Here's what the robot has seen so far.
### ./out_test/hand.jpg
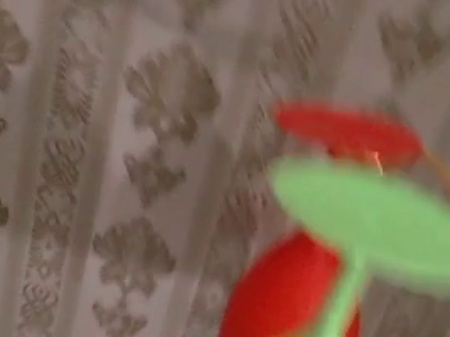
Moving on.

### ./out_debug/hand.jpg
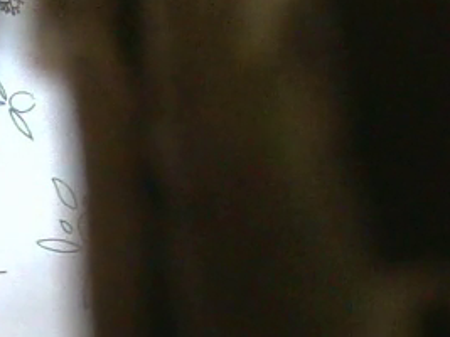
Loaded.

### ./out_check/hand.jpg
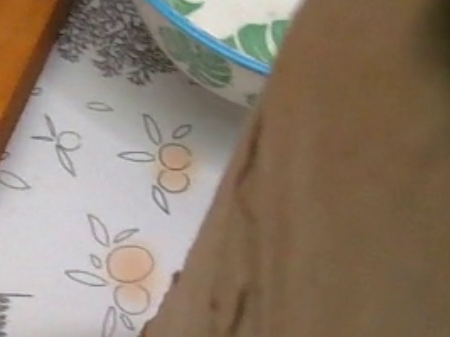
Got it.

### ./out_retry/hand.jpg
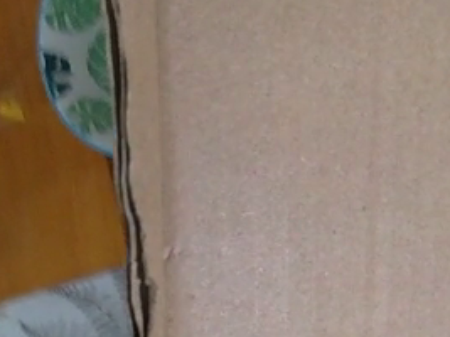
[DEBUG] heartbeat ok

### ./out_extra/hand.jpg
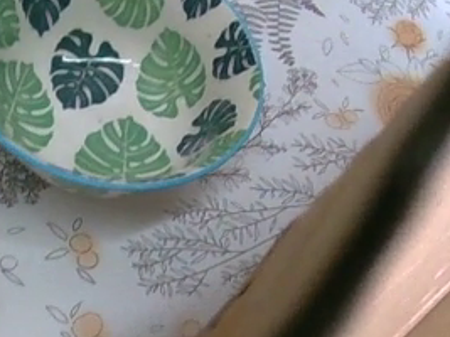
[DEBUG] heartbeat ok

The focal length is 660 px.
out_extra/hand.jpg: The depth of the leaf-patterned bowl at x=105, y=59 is 31.1 centimetres.
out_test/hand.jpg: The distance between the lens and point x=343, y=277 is 22.6 centimetres.
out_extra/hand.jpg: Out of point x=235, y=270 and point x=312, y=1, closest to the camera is point x=235, y=270.
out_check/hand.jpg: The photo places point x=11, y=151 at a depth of 18.6 centimetres.
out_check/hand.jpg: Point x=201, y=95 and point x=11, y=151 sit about 6.2 centimetres from each other.
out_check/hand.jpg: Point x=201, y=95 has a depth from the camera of 21.1 centimetres.
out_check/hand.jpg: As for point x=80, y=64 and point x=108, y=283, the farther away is point x=80, y=64.
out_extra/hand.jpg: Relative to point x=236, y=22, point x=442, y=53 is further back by 11.6 centimetres.
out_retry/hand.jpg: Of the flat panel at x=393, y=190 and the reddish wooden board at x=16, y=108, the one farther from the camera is the reddish wooden board.
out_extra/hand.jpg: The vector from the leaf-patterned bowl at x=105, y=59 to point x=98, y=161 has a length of 5.4 centimetres.
